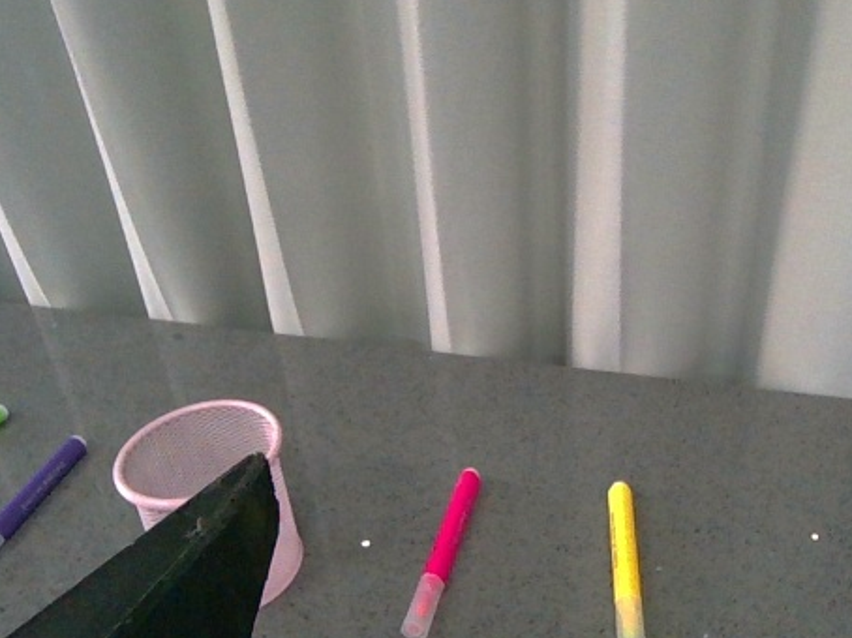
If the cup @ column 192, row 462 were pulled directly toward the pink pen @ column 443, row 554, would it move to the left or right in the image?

Right.

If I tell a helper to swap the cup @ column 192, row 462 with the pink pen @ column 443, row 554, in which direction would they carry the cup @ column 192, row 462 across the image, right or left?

Right.

